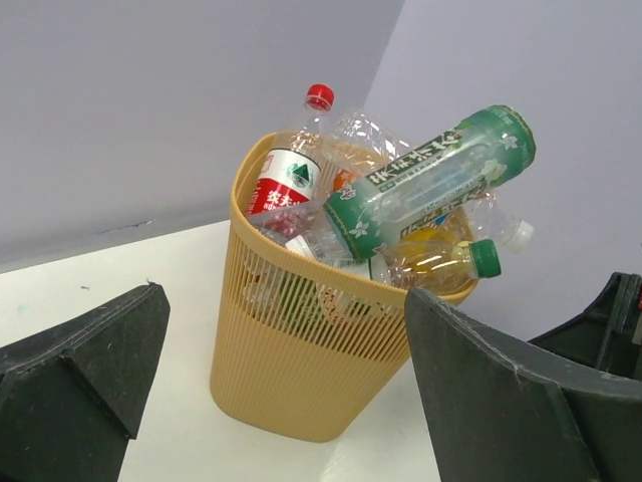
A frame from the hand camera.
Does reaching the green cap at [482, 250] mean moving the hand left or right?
right
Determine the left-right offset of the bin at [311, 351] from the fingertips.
1.7 cm to the right
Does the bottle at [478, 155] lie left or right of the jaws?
right
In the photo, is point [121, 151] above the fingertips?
yes
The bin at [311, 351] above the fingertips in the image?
no
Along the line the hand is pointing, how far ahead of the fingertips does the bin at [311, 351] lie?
10.7 cm
